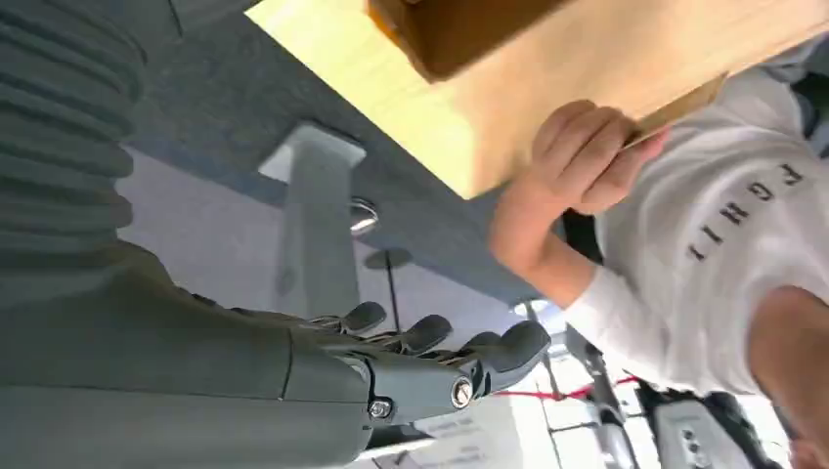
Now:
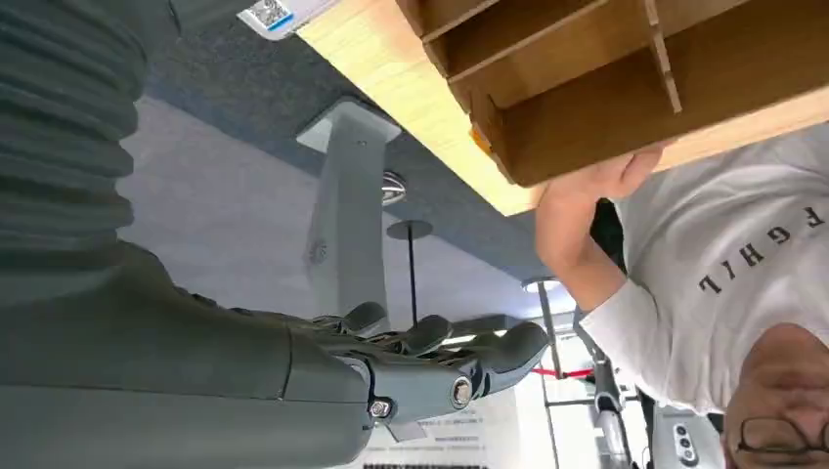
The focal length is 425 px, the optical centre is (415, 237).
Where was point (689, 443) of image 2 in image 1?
[699, 448]
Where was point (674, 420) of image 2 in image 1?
[679, 424]
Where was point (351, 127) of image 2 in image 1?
[312, 151]
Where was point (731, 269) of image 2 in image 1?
[713, 233]
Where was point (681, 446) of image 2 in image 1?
[691, 452]
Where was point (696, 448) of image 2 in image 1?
[708, 454]
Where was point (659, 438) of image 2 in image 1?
[667, 445]
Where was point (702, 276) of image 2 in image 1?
[682, 246]
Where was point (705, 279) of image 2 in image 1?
[687, 249]
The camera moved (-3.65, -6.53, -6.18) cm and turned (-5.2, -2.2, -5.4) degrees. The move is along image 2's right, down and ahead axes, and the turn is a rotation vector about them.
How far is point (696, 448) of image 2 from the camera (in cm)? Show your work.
In image 1: (708, 454)
Lens distortion: small
Corrected for the turn = (708, 454) rotated by (5.2, 2.2, 5.4) degrees = (699, 439)
Disparity in y = 439 - 448 = -9 px, too small to triangulate
Depth ≈ 146.8 cm
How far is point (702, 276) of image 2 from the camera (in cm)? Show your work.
In image 1: (682, 246)
Lens distortion: small
Corrected for the turn = (682, 246) rotated by (5.2, 2.2, 5.4) degrees = (705, 234)
Disparity in y = 234 - 276 = -42 px
Pixels from centre = 234 - 237 = -3 px
Depth = (focal length × move down - pixels from centre × move ahead) / disparity = (425 × (-6.53) - (-3) × (-6.18)) / (-42) = (-2775.25 - 18.54) / (-42) = -2793.79 / (-42) = 66.5 cm
